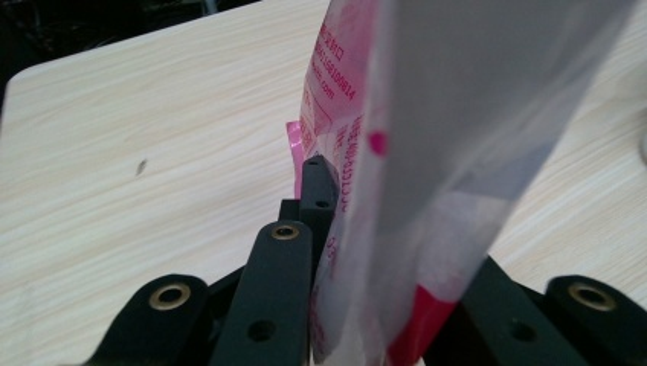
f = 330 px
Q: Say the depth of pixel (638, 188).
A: 21.9 cm
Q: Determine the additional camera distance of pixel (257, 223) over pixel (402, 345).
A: 15.2 cm
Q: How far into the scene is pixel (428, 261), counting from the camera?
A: 6.0 cm
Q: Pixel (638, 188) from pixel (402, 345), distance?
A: 24.9 cm
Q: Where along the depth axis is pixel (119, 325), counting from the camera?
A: 5.4 cm
